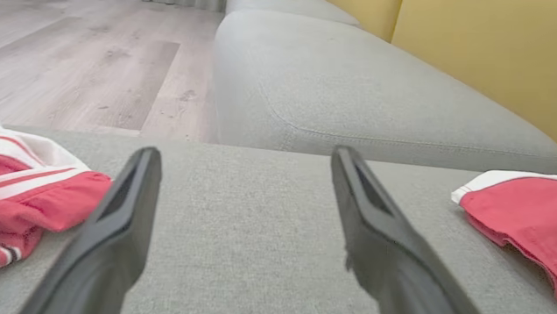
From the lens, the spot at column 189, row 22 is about 295.2 cm away.
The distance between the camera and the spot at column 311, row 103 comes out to 70.2 cm.
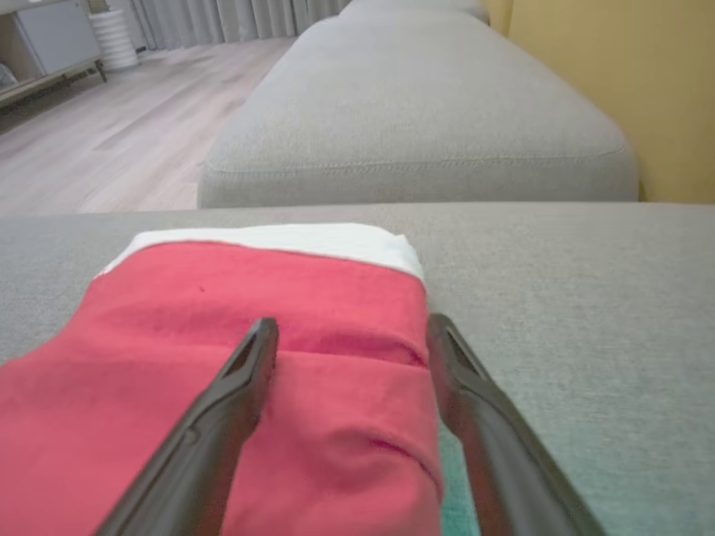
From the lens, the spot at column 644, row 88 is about 47.9 cm away.
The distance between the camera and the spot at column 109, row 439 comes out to 9.9 cm.
